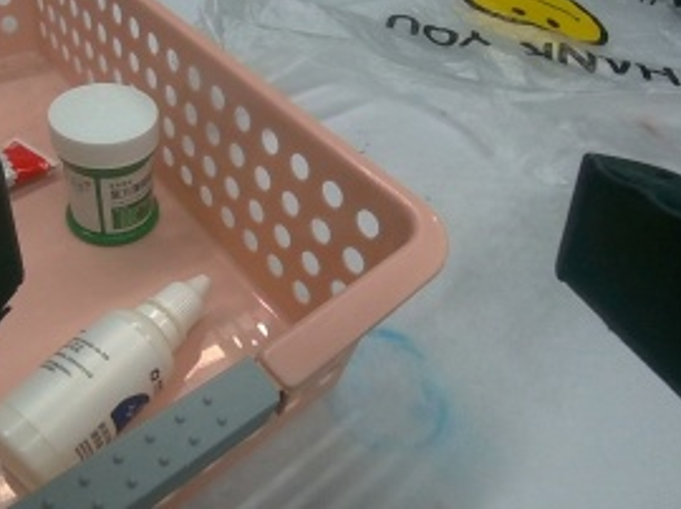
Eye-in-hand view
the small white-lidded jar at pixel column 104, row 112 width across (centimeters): 3.1
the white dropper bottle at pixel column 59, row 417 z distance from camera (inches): 5.8
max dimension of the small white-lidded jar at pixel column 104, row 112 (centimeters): 6.4
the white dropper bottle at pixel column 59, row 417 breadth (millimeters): 29
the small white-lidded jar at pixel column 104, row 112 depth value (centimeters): 20.4
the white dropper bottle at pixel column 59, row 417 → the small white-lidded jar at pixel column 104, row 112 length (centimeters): 10.9
